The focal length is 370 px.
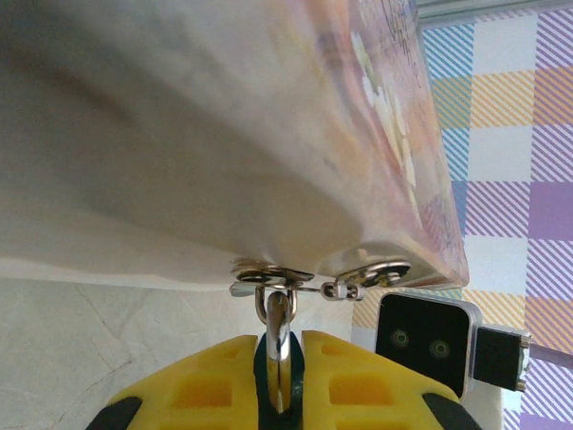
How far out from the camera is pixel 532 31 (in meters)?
0.591

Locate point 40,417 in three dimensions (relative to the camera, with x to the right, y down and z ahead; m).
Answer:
(-0.093, 0.076, 0.138)

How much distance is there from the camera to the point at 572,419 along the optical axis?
54.9 centimetres

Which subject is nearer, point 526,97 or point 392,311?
point 392,311

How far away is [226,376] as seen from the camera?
70 millimetres

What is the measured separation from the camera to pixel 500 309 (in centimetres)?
58.9

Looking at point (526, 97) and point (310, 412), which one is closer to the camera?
point (310, 412)

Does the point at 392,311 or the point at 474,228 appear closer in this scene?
the point at 392,311

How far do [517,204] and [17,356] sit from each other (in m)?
0.650

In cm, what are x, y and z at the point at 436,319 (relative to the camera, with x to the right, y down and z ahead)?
(6.8, 4.7, 17.0)

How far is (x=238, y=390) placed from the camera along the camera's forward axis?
2.59 inches

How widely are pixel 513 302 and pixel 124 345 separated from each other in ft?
1.958

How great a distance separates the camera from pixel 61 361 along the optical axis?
0.144 m

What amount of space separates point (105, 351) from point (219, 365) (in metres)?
0.118

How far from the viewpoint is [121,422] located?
5.5 centimetres

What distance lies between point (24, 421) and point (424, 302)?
6.63 inches

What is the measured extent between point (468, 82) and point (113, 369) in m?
0.663

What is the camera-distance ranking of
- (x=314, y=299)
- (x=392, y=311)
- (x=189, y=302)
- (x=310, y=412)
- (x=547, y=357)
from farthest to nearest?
(x=547, y=357) → (x=314, y=299) → (x=189, y=302) → (x=392, y=311) → (x=310, y=412)

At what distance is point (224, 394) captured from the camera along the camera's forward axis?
6.7 cm

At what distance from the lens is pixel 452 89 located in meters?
0.632

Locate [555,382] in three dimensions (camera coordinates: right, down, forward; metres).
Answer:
(0.398, 0.247, 0.557)

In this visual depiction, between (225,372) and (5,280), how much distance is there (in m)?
0.100

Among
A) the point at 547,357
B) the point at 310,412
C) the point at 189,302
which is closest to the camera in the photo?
the point at 310,412
